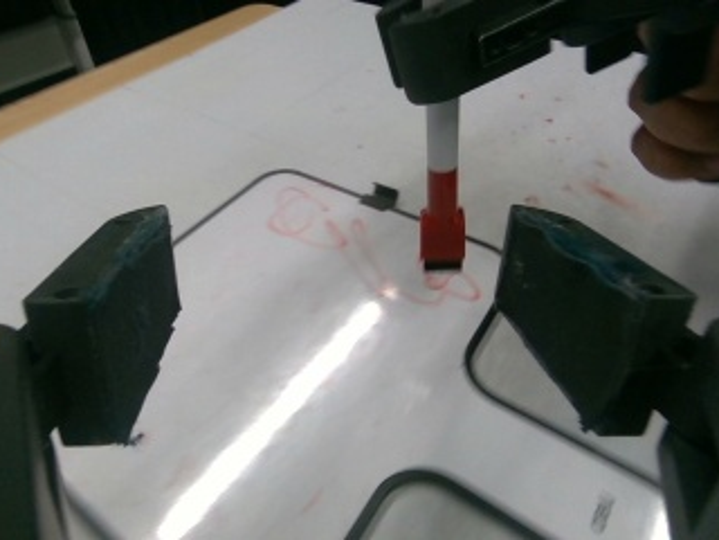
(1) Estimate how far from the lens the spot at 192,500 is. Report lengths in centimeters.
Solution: Approx. 16.4 cm.
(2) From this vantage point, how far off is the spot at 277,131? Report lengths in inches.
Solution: Approx. 13.8 in.
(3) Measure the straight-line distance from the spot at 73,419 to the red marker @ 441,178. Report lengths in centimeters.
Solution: Approx. 13.7 cm.
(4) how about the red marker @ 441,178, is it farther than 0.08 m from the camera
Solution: Yes.
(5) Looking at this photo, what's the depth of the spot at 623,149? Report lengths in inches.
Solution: Approx. 13.4 in.
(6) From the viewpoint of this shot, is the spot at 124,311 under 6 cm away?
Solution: No.
